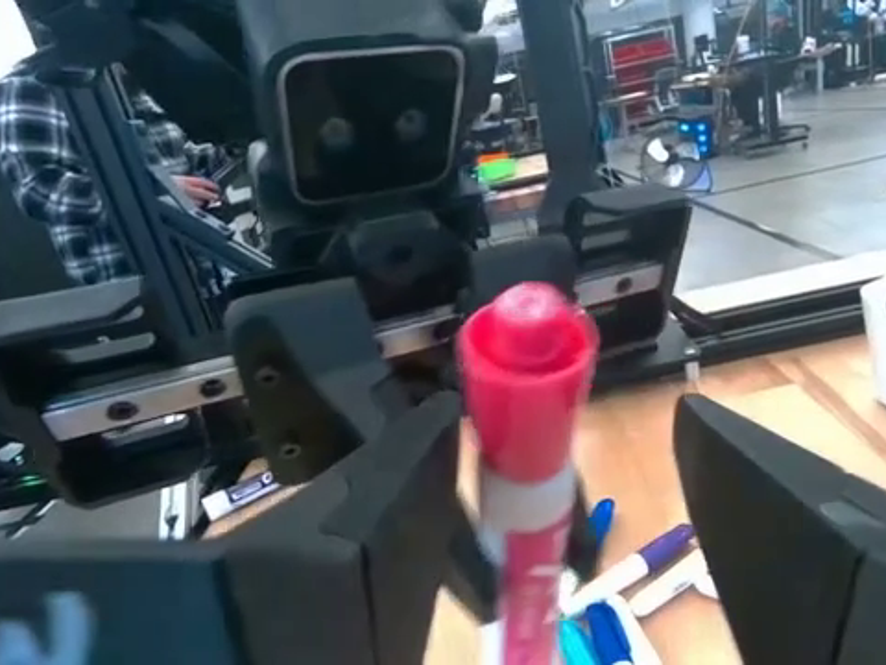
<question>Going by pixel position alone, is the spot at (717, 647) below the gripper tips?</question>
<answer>yes</answer>
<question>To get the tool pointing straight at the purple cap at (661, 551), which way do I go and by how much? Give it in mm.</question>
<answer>73 millimetres right / 169 millimetres down</answer>
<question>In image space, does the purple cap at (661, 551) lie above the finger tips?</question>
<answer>no</answer>
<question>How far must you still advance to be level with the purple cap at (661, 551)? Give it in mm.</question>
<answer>roughly 166 millimetres</answer>
